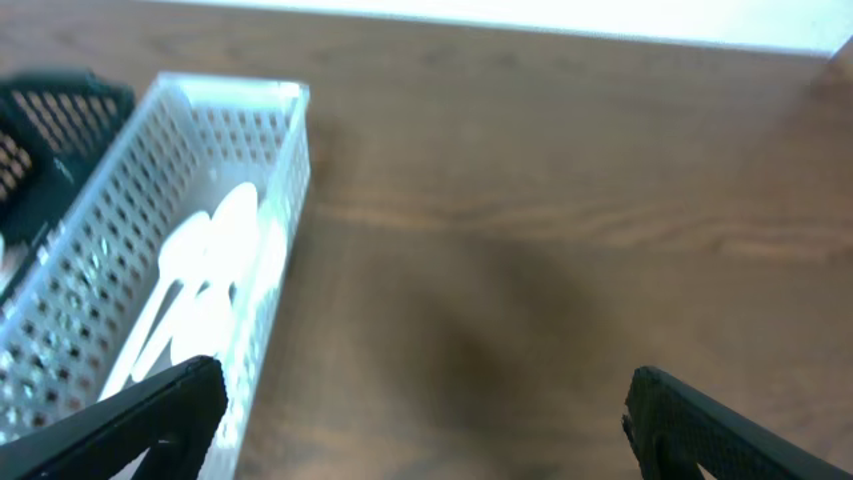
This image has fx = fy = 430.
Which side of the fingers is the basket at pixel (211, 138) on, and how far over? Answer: Maybe 0.191 metres to the left.
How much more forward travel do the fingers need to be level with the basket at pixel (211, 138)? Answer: Something like 0.313 metres.
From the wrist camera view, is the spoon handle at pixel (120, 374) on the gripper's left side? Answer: yes
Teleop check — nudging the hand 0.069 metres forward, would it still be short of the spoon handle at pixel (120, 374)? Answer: yes
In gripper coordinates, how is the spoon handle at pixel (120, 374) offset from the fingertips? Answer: Move 0.209 metres to the left, 0.137 metres down and 0.157 metres forward.
